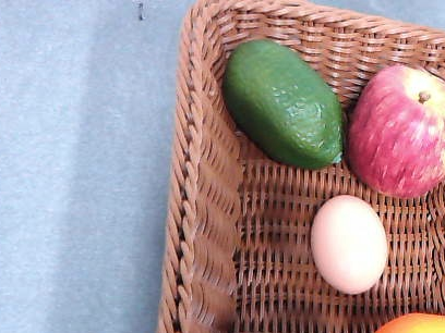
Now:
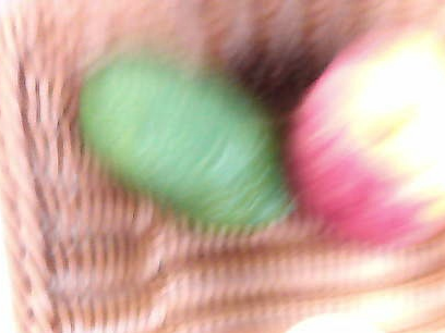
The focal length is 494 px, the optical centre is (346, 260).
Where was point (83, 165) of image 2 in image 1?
[214, 100]
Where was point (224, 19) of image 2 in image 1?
[319, 41]
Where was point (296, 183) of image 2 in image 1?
[354, 128]
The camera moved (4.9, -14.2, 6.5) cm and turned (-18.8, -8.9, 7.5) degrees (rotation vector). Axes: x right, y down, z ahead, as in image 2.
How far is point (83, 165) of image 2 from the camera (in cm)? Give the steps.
In image 1: (214, 100)
Lens distortion: small
Without the rotation = (214, 100) rotated by (18.8, 8.9, -7.5) degrees = (244, -80)
Parallax in y = -80 - 165 = -245 px
Pixels from centre = -80 - 260 = -340 px
Depth = (focal length · move down - pixels from centre · move ahead) / parallax = (494 · (-14.2) - (-340) · 6.5) / (-245) = (-7014.8 - (-2210)) / (-245) = -4804.8 / (-245) = 19.6 cm
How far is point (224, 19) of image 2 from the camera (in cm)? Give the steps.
In image 1: (319, 41)
Lens distortion: small
Without the rotation = (319, 41) rotated by (18.8, 8.9, -7.5) degrees = (352, -193)
Parallax in y = -193 - 19 = -212 px
Pixels from centre = -193 - 260 = -453 px
Depth = (focal length · move down - pixels from centre · move ahead) / parallax = (494 · (-14.2) - (-453) · 6.5) / (-212) = (-7014.8 - (-2944.5)) / (-212) = -4070.3 / (-212) = 19.2 cm
